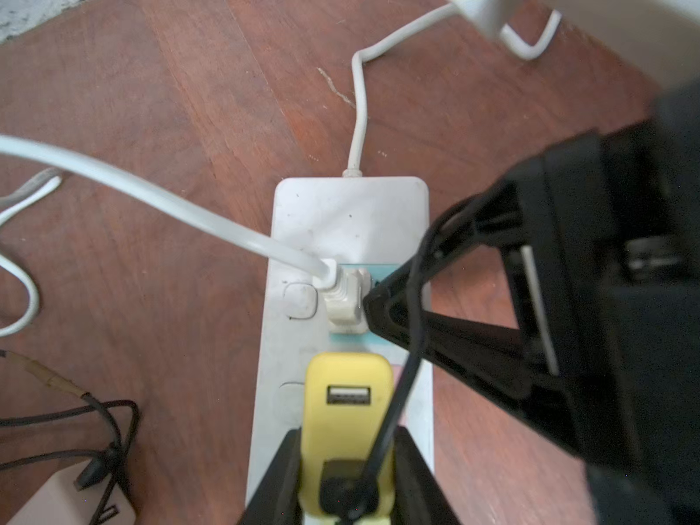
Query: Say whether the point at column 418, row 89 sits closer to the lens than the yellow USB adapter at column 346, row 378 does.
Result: no
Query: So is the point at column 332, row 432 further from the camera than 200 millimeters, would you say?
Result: no
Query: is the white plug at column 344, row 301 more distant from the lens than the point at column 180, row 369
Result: no
